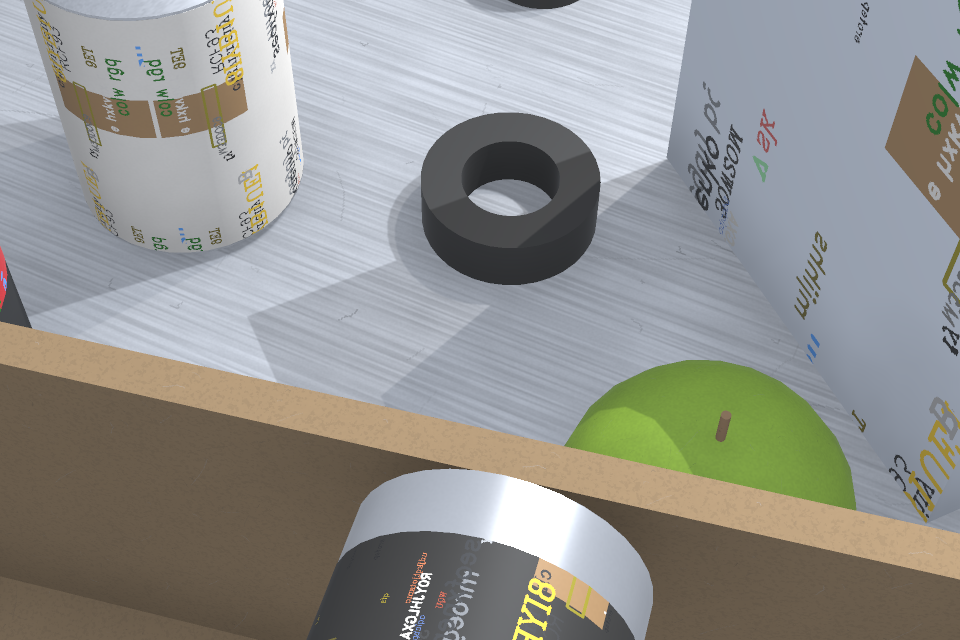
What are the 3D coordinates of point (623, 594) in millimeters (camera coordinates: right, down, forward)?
(27, 52, 290)

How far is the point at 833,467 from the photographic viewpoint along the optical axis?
379 mm

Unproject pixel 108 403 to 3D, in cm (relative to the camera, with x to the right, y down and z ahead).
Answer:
(-8.0, 1.8, 32.8)

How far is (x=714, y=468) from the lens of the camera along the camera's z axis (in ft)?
1.204

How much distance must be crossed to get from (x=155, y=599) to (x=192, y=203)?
5.02 inches

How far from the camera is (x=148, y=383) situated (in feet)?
1.060

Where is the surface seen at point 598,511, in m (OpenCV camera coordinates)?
(0.024, 0.039, 0.312)

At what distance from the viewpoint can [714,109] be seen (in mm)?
475

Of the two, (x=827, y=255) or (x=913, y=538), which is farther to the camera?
(x=827, y=255)

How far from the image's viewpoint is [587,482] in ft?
1.017

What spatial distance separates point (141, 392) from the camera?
0.322 m

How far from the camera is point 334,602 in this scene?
0.938ft

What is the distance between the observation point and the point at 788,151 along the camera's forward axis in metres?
0.440

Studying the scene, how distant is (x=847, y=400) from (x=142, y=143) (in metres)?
0.224

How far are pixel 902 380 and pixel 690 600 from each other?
124 millimetres

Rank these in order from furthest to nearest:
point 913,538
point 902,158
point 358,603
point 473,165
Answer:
point 473,165
point 902,158
point 913,538
point 358,603

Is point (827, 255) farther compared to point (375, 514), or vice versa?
point (827, 255)

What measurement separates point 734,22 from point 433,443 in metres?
0.190

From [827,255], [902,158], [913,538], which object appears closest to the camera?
[913,538]

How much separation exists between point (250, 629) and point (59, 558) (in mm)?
54

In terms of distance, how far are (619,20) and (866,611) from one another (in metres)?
0.301

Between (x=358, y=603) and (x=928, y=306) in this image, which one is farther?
(x=928, y=306)

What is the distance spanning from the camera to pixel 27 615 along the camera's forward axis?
0.418 meters
